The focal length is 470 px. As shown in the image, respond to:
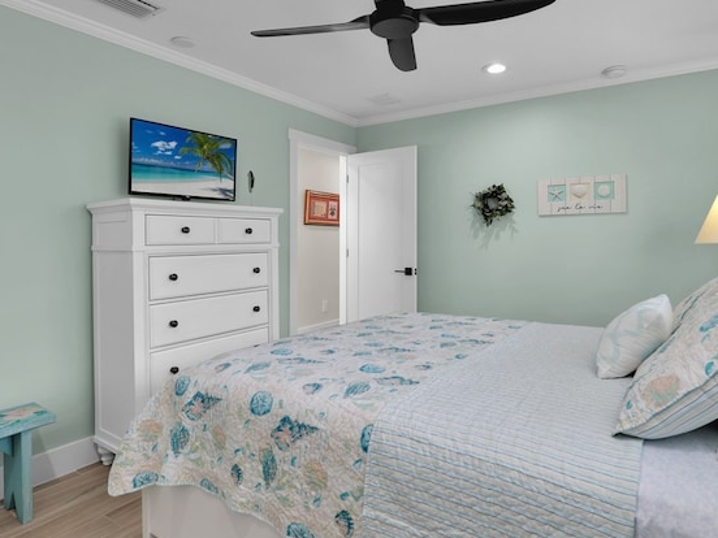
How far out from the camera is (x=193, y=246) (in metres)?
2.64

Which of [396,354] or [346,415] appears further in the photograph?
[396,354]

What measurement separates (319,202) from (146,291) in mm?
3447

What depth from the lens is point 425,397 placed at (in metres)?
1.36

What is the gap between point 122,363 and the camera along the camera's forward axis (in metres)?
2.46

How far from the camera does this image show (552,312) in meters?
3.96

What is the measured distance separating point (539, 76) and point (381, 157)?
58.6 inches

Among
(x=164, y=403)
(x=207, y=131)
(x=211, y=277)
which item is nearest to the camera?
(x=164, y=403)

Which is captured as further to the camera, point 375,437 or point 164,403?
point 164,403

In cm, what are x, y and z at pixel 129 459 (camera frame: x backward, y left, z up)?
(-161, 79, -66)

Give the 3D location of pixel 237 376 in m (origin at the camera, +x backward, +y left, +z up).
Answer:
(-1.58, 0.41, -0.36)

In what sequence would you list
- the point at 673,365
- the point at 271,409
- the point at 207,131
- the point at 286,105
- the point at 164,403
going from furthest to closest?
1. the point at 286,105
2. the point at 207,131
3. the point at 164,403
4. the point at 271,409
5. the point at 673,365

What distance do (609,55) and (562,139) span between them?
2.50 feet

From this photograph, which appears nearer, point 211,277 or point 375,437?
point 375,437

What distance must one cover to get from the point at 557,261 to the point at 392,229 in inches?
56.5

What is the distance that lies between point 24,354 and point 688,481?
9.20 ft

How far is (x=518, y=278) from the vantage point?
4089mm

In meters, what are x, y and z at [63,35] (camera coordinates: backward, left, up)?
(-2.50, 1.64, 1.29)

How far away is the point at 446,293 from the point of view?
4432mm

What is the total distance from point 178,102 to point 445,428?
2877 mm

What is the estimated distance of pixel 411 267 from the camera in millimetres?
4304

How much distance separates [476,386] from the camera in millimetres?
1457

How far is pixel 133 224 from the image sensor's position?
2.35 metres
